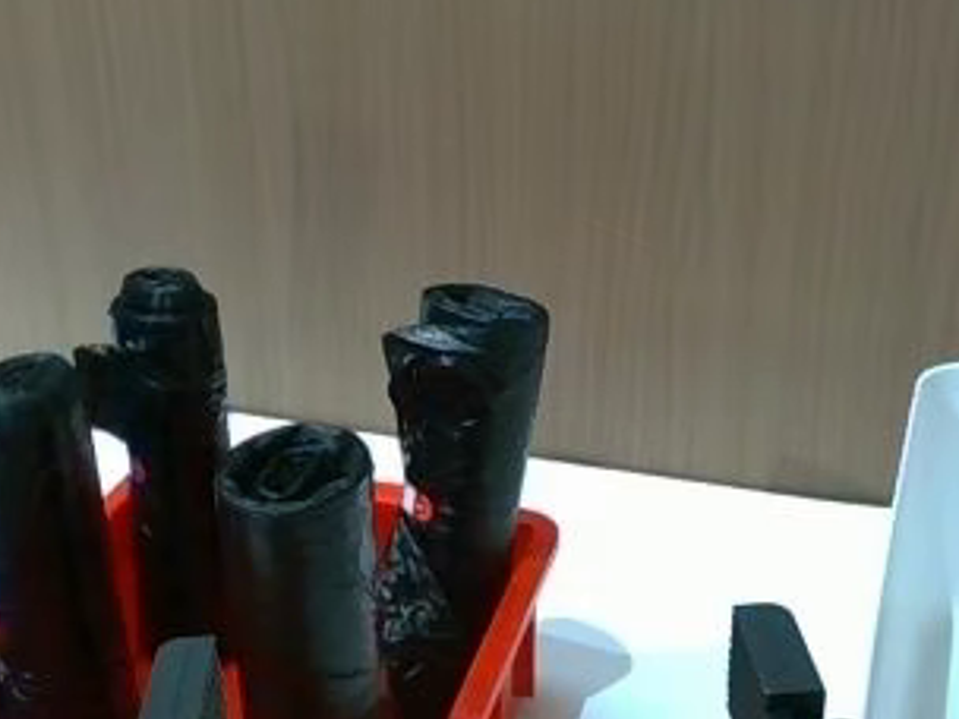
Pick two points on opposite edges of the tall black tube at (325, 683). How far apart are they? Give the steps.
Actual span: about 3.8 cm
Opposite edges: (244, 692), (382, 678)
Span in pixels = sqrt((382 - 244)^2 + (692 - 678)^2) = 139 px
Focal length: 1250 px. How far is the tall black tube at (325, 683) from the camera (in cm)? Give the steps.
Distance = focal length * actual span / span in pixels = 1250 * 3.8 / 139 = 34.2 cm
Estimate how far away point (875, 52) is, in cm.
53.1
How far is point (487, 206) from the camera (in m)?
0.617
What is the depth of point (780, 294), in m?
0.584
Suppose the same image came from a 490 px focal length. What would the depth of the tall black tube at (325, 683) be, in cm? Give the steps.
Distance = focal length * actual span / span in pixels = 490 * 3.8 / 139 = 13.4 cm
